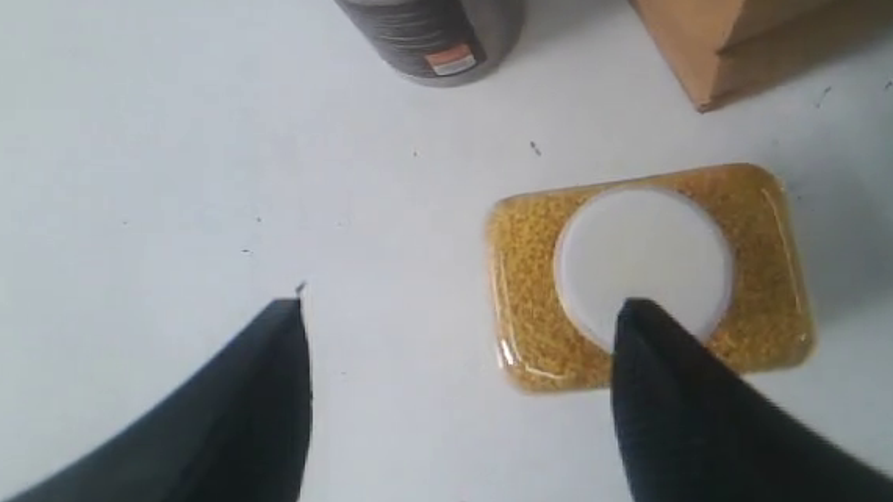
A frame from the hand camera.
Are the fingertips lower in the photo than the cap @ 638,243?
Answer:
Yes.
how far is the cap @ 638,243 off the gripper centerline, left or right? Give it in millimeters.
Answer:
41 millimeters right.
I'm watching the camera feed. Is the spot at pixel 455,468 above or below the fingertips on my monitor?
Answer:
Below.
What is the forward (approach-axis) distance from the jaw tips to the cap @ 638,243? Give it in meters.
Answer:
Roughly 0.055 meters.
